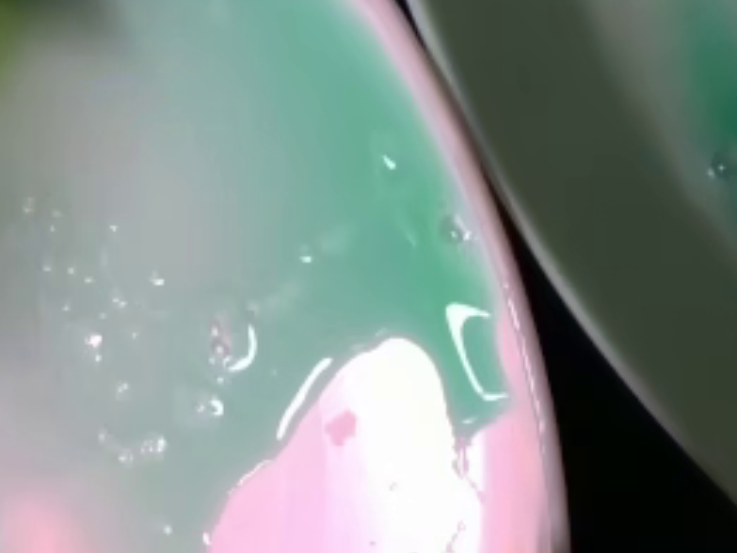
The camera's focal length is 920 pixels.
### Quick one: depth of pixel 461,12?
89 mm

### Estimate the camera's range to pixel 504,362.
96 mm

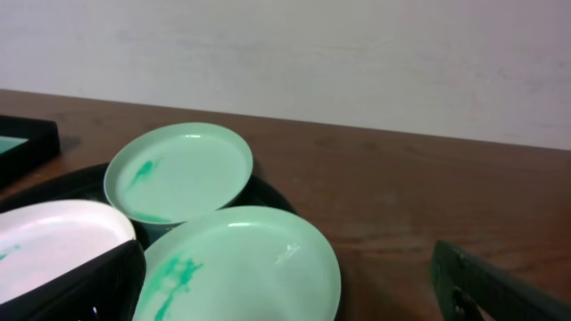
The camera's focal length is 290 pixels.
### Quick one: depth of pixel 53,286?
63 mm

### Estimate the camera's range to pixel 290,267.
270 mm

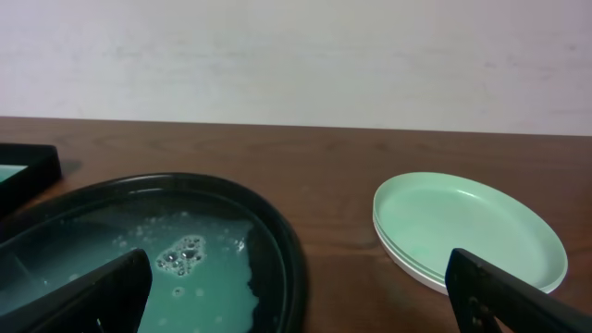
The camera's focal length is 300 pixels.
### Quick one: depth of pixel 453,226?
345 mm

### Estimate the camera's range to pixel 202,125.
625 mm

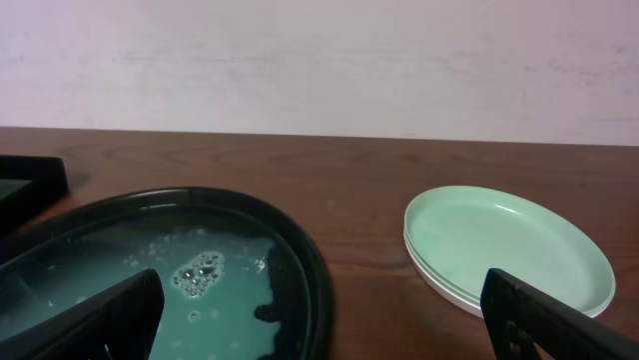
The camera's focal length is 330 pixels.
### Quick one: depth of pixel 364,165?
515 mm

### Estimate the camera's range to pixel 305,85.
570 mm

